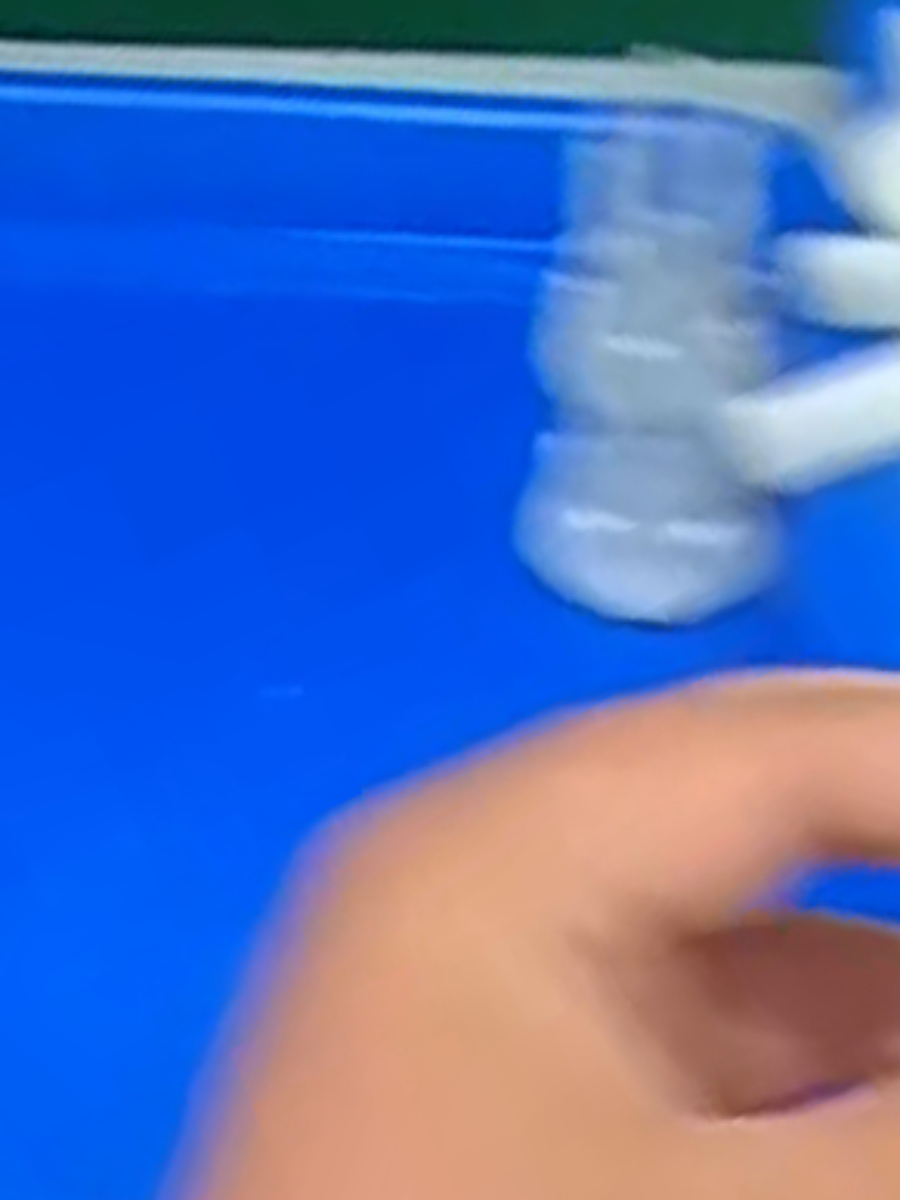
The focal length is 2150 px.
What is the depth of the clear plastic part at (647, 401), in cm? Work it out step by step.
Edges: (647, 115), (647, 622)
Physical size ≈ 9.2 cm
Size in pixels = 622 − 115 = 507 px
Distance from the camera = focal length × physical size / size in pixels = 2150 × 9.2 / 507 = 39.0 cm
